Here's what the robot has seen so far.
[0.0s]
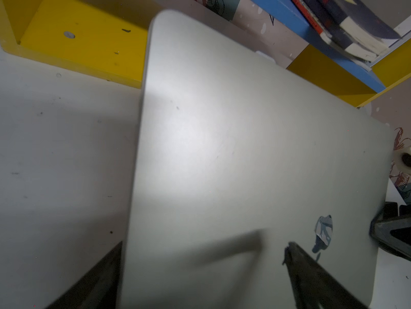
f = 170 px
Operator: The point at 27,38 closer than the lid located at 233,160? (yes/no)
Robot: No
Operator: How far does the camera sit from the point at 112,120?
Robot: Approx. 18.3 centimeters
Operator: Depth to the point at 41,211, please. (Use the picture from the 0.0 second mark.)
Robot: Approx. 12.7 centimeters
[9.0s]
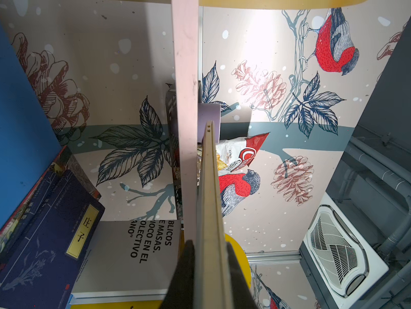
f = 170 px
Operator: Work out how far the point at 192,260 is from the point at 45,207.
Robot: Approx. 32.2 centimeters
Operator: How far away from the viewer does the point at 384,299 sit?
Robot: Approx. 154.7 centimeters
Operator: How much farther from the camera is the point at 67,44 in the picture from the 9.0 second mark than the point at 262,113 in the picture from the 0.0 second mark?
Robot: 32.3 centimeters
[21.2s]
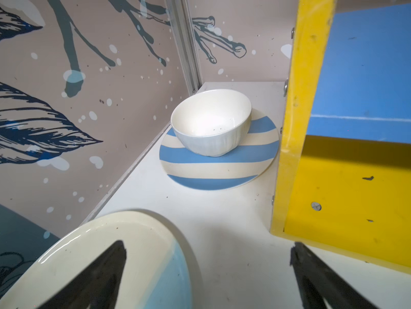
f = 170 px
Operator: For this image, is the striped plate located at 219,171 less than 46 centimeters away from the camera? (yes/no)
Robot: Yes
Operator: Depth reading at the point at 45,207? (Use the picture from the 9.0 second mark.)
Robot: Approx. 28.3 centimeters
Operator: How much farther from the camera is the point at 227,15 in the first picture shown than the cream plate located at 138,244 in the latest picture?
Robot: 29.7 centimeters
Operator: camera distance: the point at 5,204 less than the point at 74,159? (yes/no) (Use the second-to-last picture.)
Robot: Yes
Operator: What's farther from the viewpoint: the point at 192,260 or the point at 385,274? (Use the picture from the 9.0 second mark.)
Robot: The point at 385,274
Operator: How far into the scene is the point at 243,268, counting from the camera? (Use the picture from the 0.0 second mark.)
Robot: Approx. 10.0 centimeters
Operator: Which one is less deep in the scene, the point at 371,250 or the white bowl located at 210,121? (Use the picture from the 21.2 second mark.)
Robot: The point at 371,250
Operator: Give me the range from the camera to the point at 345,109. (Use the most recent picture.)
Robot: Approx. 8.5 centimeters
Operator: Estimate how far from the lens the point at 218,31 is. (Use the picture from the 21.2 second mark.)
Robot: Approx. 43.5 centimeters
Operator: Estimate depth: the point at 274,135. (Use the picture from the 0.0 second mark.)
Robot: Approx. 10.3 centimeters
